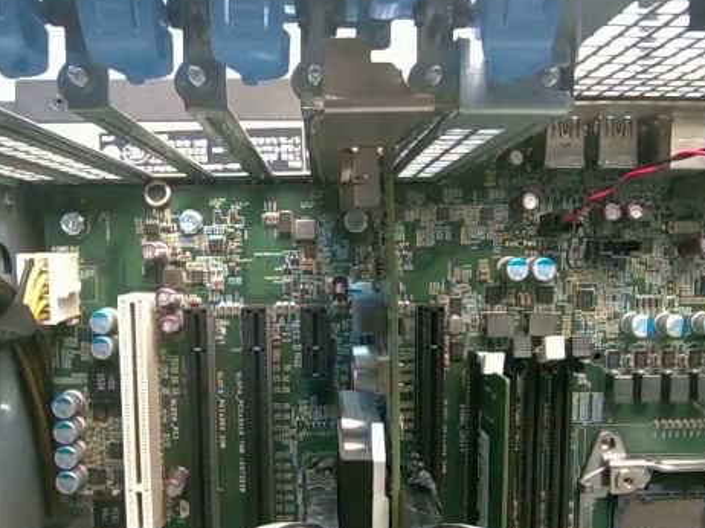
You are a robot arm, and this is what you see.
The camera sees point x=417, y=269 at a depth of 21.7 cm.
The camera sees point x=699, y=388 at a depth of 21.9 cm.
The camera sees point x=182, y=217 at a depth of 21.2 cm.
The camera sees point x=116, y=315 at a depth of 20.8 cm.
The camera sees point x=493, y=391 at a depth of 19.9 cm.
